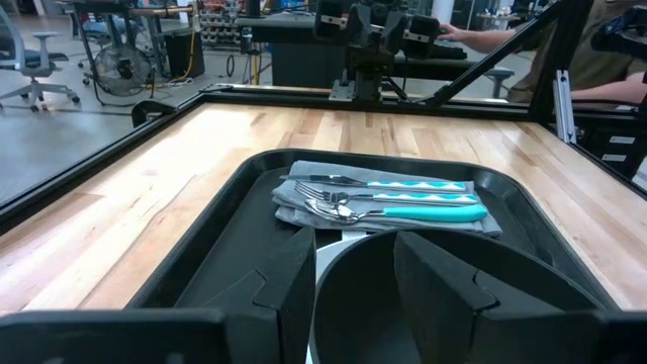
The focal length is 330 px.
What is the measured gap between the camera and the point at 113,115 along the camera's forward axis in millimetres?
2877

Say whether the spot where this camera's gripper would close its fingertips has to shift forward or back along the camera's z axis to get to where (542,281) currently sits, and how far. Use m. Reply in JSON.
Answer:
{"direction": "forward", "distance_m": 0.150}

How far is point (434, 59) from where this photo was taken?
985 mm

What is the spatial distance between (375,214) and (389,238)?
6.6 cm

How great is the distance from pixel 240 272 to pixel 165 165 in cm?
26.2

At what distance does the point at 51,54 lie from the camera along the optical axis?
3.096 metres

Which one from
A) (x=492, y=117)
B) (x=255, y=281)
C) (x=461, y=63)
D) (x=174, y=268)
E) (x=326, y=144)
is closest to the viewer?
(x=255, y=281)

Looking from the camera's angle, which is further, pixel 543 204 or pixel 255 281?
pixel 543 204

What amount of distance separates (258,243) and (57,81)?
4.417 m

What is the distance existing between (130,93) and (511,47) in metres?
3.678

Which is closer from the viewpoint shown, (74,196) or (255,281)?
(255,281)

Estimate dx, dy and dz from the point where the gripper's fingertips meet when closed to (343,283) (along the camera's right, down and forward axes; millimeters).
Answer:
(3, 58, 146)

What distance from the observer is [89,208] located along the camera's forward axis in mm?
380

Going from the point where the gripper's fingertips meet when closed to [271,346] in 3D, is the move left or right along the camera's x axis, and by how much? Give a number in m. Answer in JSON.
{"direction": "left", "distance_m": 0.019}

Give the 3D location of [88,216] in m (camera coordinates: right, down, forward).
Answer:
(-0.269, 0.036, 0.366)

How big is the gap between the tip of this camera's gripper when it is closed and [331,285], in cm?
14.6

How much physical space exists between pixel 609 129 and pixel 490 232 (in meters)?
0.552

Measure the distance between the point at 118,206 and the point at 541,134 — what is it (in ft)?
2.410

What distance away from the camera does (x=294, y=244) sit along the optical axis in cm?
9.2

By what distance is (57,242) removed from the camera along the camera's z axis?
1.074 feet

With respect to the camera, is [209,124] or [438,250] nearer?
[438,250]

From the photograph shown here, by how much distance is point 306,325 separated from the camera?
0.281 ft

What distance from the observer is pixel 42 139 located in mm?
2425

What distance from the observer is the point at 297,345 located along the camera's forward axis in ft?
0.244

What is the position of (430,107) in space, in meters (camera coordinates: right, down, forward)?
(0.228, -0.170, 0.718)

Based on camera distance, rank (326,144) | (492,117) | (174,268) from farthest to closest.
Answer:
1. (492,117)
2. (326,144)
3. (174,268)

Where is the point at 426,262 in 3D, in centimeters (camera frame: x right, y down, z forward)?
(2.4, 1.9, 7.9)
